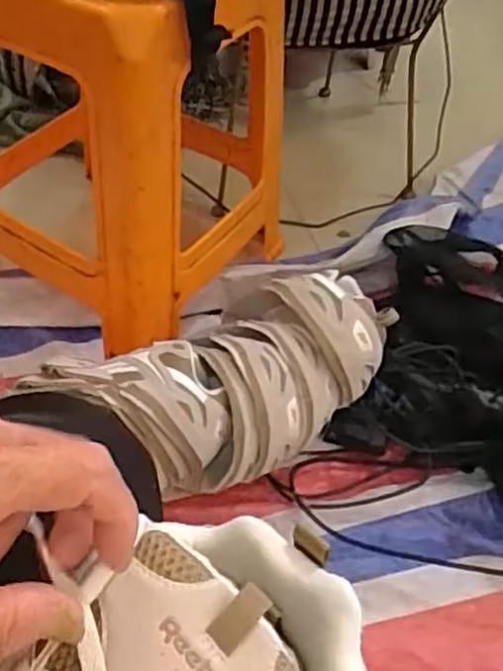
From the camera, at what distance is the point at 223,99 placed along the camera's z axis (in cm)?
136.9

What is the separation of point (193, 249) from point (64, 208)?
42.9 cm

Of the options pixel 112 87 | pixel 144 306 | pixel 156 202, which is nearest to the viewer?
pixel 112 87

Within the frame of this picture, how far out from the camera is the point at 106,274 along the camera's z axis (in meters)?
0.84

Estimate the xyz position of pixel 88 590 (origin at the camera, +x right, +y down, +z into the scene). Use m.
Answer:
(-0.061, 0.094, 0.255)

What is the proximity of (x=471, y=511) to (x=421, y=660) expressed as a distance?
0.19m

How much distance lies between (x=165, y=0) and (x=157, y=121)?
11.4 centimetres

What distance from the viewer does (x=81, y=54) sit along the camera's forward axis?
0.66 metres

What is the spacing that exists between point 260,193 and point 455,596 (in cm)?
54.5

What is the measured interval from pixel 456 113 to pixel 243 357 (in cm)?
144.7

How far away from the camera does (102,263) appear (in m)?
0.84

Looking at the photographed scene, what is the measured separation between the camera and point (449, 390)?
0.91m

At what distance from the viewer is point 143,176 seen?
71.7cm

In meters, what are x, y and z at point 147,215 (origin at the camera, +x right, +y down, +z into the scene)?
(-0.119, -0.137, 0.764)

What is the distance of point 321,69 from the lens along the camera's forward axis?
1457 mm

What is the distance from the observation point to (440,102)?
1.44m

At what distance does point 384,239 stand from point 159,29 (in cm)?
48.7

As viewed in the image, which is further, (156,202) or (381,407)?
(381,407)

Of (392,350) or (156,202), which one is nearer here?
(156,202)

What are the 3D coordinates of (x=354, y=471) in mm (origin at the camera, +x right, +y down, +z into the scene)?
(116, 158, 866)

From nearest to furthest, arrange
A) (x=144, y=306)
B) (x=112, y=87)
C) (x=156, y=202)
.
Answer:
(x=112, y=87)
(x=156, y=202)
(x=144, y=306)

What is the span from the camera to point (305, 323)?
0.81 metres
